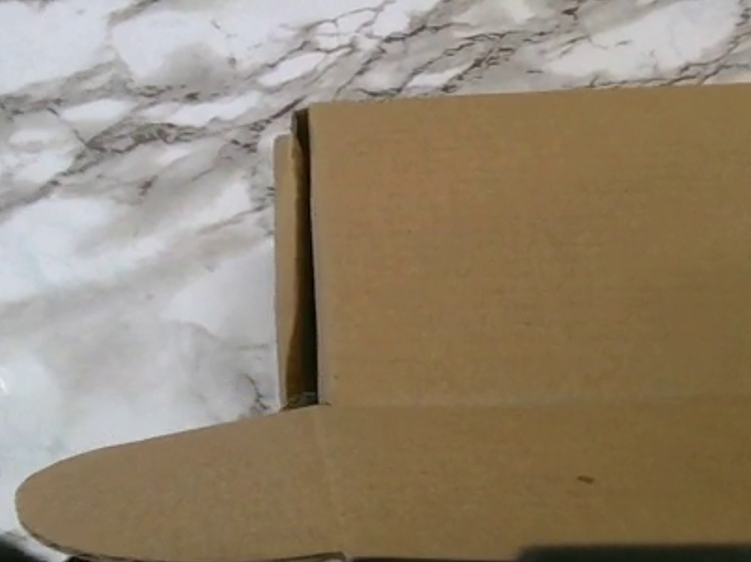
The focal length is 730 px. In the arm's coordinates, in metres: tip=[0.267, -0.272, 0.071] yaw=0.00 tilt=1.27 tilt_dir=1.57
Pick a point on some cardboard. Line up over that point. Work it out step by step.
Cardboard: pixel (651, 316)
Going straight down, the gripper lands at: (356, 418)
Error right in the image ≈ 0.056 m
Error up in the image ≈ 0.015 m
Image right, in the arm's axes = (cos(yaw), sin(yaw)) = (cos(0.00), sin(0.00)) = (1.000, 0.000)
Image up, in the arm's axes = (-sin(yaw), cos(yaw)) = (0.000, 1.000)
Move = error right * image right + error up * image up = 0.056 * (1.000, 0.000) + 0.015 * (0.000, 1.000) = (0.056, 0.015) m
New position = tip + move = (0.267, -0.272) + (0.056, 0.015) = (0.323, -0.257) m
Distance to move = sqrt(0.056^2 + 0.015^2) = 0.058 m
Already lined up (within 0.02 m)? 0.058 >= 0.02, so no
